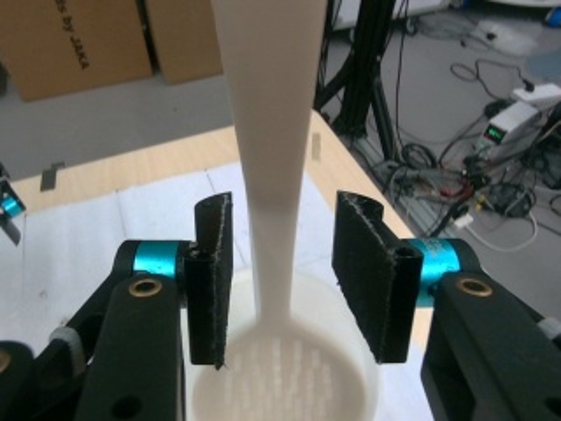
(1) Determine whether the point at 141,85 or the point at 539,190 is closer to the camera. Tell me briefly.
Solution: It looks like the point at 539,190 is nearer.
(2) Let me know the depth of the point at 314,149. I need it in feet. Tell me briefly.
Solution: Roughly 1.9 ft.
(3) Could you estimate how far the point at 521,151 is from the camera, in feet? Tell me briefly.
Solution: About 4.8 ft.
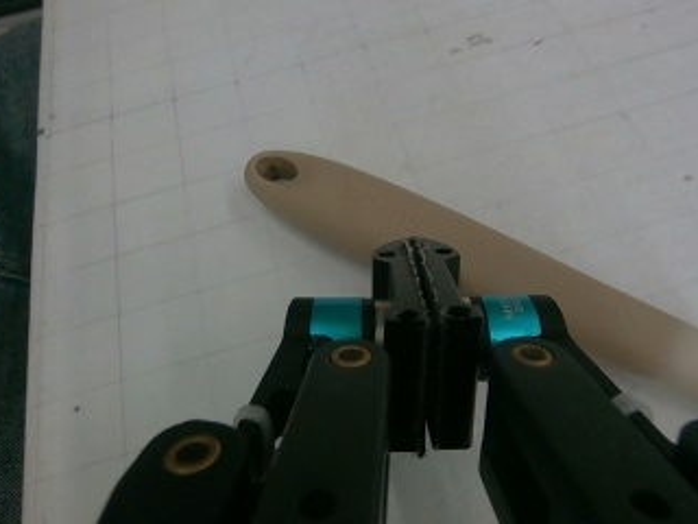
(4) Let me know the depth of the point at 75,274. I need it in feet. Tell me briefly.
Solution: Roughly 0.5 ft.
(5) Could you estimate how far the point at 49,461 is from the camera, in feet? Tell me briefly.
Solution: About 0.4 ft.
